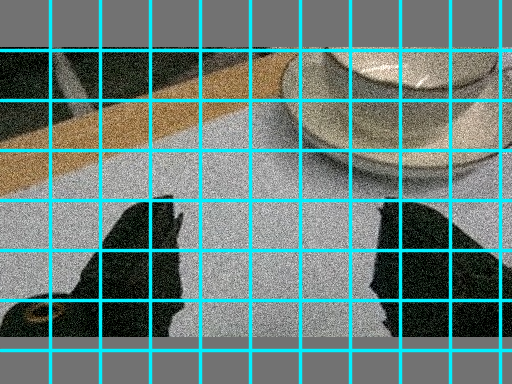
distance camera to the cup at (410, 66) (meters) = 0.361
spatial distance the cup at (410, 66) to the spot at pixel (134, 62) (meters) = 1.493
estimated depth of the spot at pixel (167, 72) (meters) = 1.634
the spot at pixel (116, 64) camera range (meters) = 1.677
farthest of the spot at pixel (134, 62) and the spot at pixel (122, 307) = spot at pixel (134, 62)
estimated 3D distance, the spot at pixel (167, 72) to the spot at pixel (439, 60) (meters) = 1.405
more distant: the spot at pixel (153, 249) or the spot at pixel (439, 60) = spot at pixel (439, 60)
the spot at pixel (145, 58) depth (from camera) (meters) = 1.705
